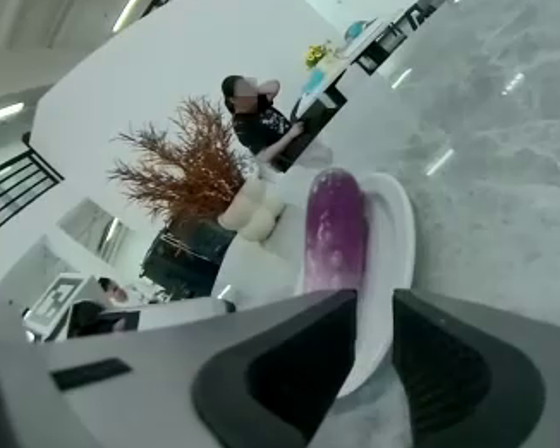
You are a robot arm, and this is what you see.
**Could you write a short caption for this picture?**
A gripper reaches toward a purple vegetable on a white dish in a bright room.

**is the spot at <170, 30> nearer to camera compared to the spot at <497, 108>**
no

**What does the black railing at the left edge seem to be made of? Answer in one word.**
Metal

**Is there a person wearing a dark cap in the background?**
Yes, someone in a dark cap is in the background.

**Let me know the depth of the spot at <541, 206>. In centimetres, please. A rough figure will do. Leave out the unit.**
8

**Range to the eggplant at <334, 232> (centimetres)? A rough figure will do. Leave out the unit.**
18

**Is the spot at <172, 45> or is the spot at <421, 74> the farther one from the camera?**
spot at <172, 45>

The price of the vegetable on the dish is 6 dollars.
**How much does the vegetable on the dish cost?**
6 dollars

